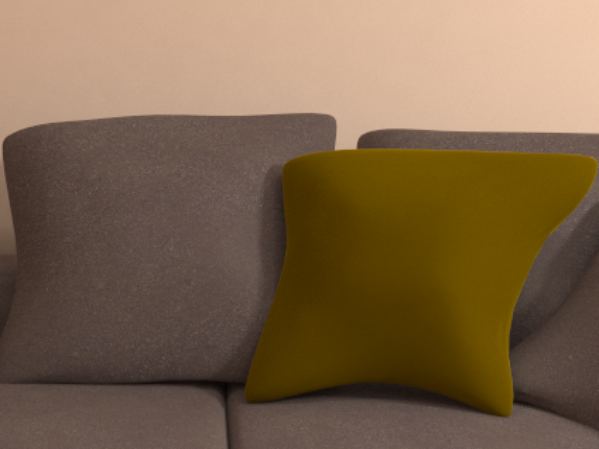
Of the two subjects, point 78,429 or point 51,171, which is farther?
point 51,171

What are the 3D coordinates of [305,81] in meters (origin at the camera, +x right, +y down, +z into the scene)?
(0.01, -0.37, 3.33)

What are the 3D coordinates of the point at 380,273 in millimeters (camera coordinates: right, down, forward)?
(156, 96, 2468)

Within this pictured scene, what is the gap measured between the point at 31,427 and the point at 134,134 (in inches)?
30.1

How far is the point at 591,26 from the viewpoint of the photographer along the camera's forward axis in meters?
3.36

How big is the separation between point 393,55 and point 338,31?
16 centimetres

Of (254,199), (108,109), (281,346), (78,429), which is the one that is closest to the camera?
(78,429)

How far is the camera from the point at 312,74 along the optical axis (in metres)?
3.32

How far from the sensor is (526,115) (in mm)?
3389

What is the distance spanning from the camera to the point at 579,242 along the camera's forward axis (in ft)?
8.78

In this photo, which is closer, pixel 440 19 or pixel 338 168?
pixel 338 168

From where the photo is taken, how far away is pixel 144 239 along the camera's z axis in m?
2.67

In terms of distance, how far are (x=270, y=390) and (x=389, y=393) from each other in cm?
24

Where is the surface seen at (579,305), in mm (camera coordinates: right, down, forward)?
(538, 159, 2495)

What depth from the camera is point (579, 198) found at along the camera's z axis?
2.53 metres

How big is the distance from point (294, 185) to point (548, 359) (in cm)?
64

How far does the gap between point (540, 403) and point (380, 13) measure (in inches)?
50.3

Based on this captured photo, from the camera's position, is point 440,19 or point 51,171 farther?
point 440,19

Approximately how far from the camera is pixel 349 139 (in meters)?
3.36

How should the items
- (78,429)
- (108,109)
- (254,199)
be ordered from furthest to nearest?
(108,109), (254,199), (78,429)

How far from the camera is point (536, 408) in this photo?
2.43 meters

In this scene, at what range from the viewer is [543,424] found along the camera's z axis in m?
2.36

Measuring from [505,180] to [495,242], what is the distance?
0.14 metres
